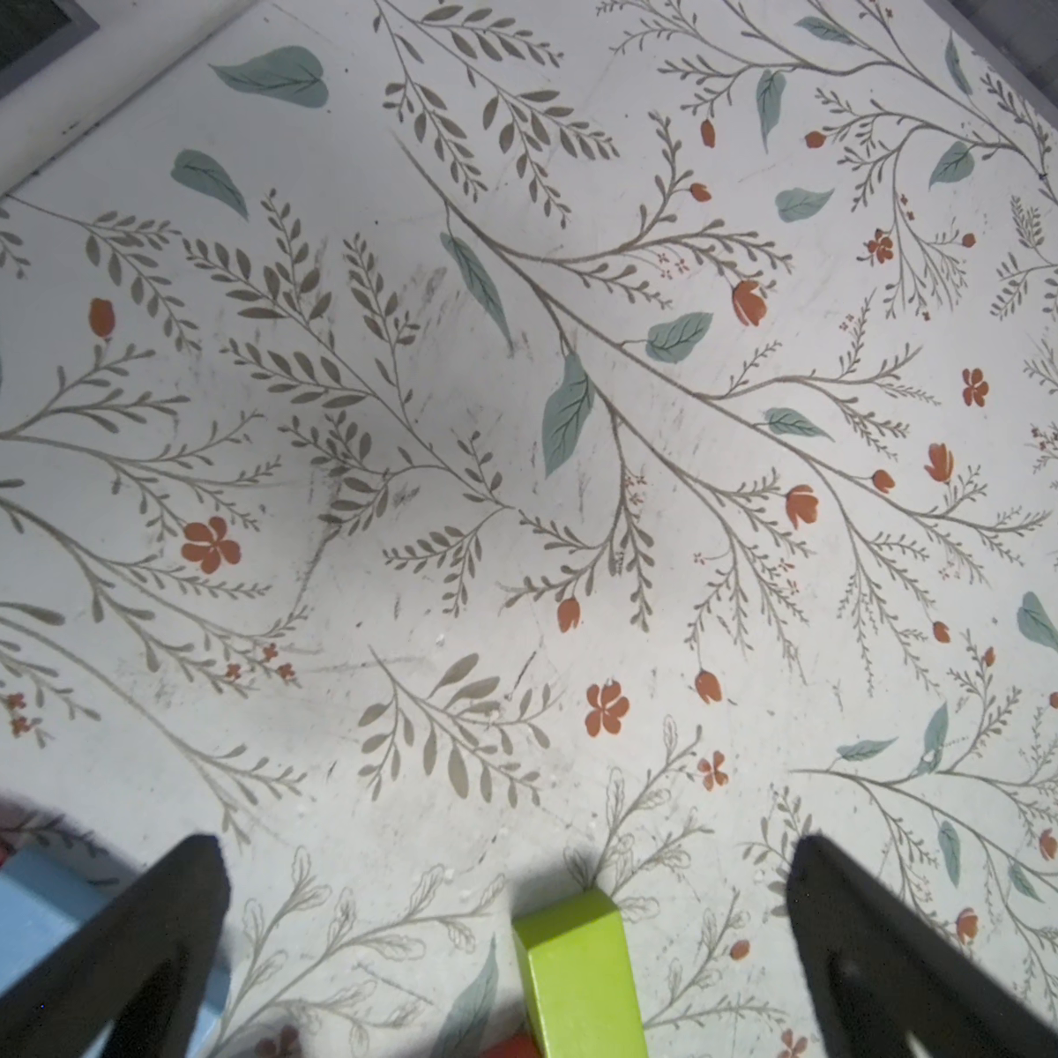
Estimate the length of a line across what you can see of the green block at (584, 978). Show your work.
Real span ≈ 3.2 cm
Edges: (524, 990), (631, 970)
Span in pixels = √((631 − 524)² + (990 − 970)²) = 109 px
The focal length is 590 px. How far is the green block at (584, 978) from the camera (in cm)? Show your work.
Depth = focal length × real span ÷ span in pixels = 590 × 3.2 ÷ 109 = 17.3 cm
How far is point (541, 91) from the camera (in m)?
0.206
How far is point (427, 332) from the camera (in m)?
0.186
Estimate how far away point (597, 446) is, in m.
0.200
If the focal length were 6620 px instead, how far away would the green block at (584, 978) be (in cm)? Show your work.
Depth = focal length × real span ÷ span in pixels = 6620 × 3.2 ÷ 109 = 194.3 cm
